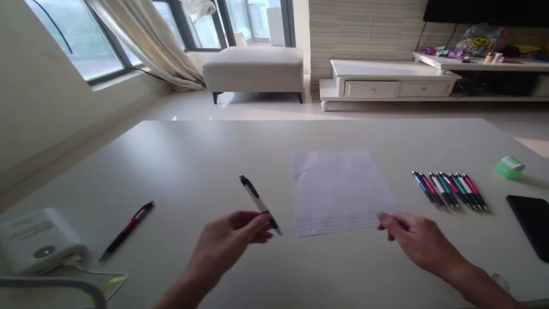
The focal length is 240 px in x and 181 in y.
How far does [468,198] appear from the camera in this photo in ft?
1.399

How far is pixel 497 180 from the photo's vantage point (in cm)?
44.9

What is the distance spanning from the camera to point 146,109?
218.5 cm

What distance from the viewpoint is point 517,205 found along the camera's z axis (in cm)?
38.8

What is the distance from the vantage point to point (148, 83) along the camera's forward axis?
2089 mm

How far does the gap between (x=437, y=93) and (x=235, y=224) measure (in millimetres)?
1785

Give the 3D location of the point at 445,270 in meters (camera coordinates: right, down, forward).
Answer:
(0.192, 0.178, 0.248)

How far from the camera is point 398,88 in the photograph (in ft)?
4.875

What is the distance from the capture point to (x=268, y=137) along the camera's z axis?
6.762ft

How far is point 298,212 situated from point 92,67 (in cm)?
183.4

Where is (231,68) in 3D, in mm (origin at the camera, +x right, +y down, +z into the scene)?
(-261, -739, 1629)

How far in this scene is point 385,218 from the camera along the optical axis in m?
0.331

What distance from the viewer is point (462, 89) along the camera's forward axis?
154.1 centimetres

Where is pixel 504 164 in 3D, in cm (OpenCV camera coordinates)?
(54.3, 3.7, 45.7)
